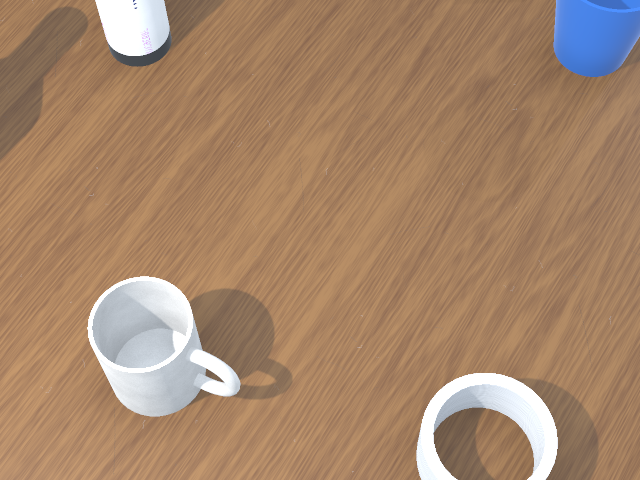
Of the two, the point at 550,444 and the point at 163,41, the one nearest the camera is the point at 550,444.
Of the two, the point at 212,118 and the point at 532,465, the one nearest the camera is the point at 532,465.
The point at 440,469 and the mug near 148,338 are 24.5 cm apart.
